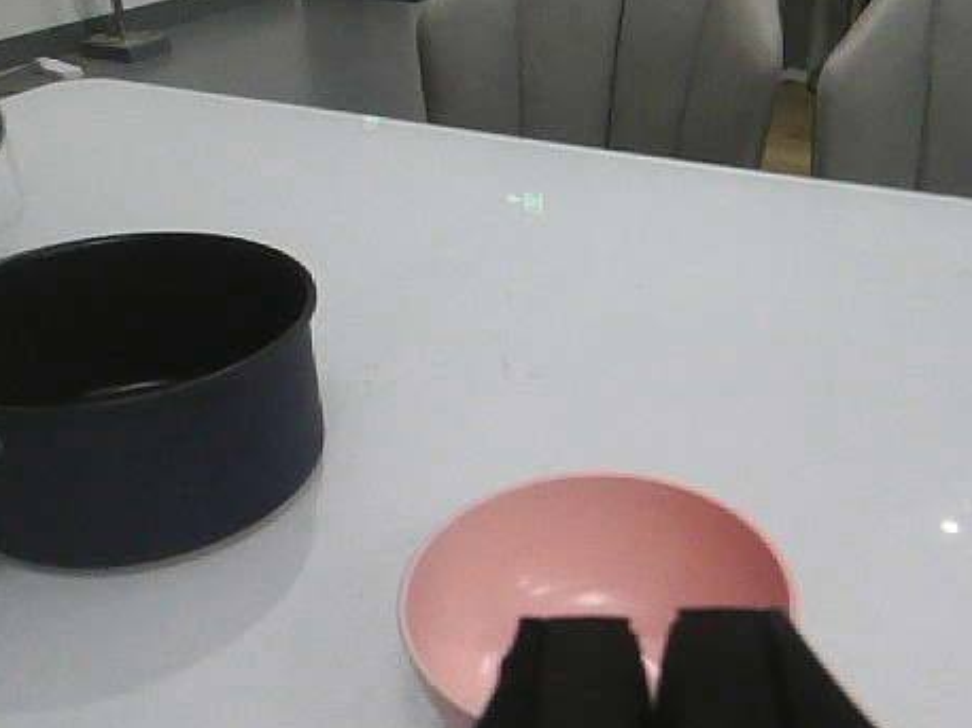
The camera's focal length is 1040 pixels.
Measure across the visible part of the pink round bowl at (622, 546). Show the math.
Physical size ~ 13.4 cm
Opposite edges: (402, 627), (766, 540)
Size in pixels = sqrt((766 - 402)**2 + (627 - 540)**2) = 374 px
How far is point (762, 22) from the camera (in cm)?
124.4
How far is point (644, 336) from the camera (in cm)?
63.8
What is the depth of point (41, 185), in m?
0.826
